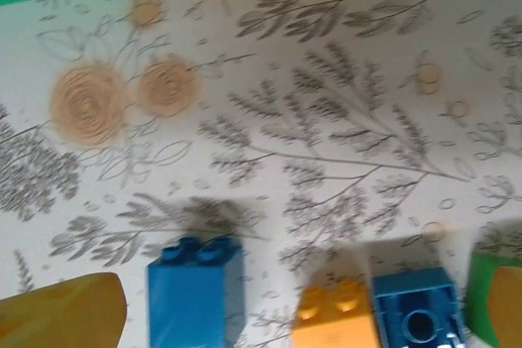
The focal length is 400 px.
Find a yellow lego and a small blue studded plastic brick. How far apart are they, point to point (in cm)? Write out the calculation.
Yellow lego: pixel (334, 333), depth ≈ 14.7 cm
Small blue studded plastic brick: pixel (194, 281), depth ≈ 15.5 cm
Offset across the image ≈ 5.7 cm
Depth offset = 15.5 - 14.7 = 0.8 cm
Straight-line distance = √(offset across the image² + depth offset²) = √(5.7² + 0.8²) = 5.8 cm
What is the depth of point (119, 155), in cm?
19.0
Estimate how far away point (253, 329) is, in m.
0.183
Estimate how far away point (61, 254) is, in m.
0.194
